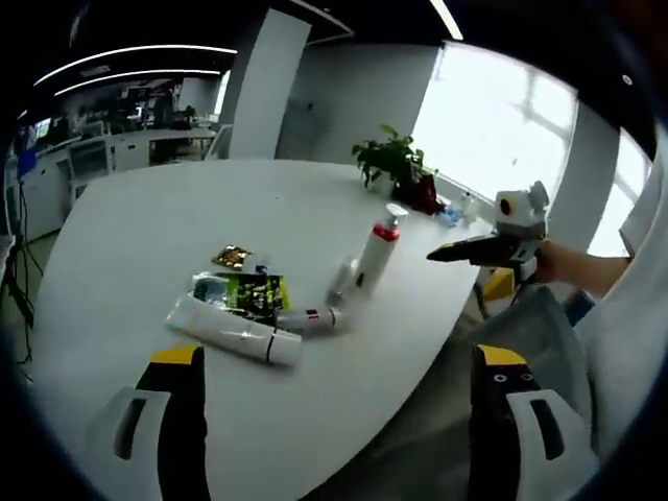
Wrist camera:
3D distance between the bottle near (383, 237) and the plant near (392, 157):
30.3 inches.
